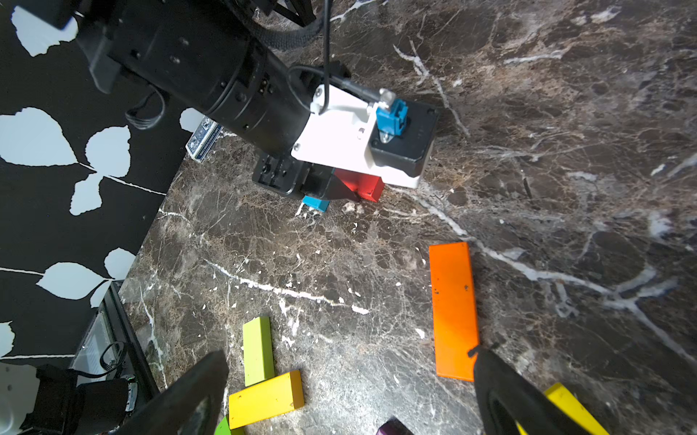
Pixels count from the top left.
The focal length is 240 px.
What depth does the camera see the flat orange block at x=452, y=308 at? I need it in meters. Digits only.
0.179

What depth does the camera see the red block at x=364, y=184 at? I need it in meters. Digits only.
0.250

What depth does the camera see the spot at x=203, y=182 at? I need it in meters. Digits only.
0.477

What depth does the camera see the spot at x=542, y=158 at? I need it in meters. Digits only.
0.189

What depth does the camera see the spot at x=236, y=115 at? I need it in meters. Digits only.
0.153

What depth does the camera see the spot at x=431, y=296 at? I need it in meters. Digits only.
0.202

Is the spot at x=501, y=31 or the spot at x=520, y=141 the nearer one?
spot at x=520, y=141

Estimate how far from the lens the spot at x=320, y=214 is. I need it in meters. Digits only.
0.292

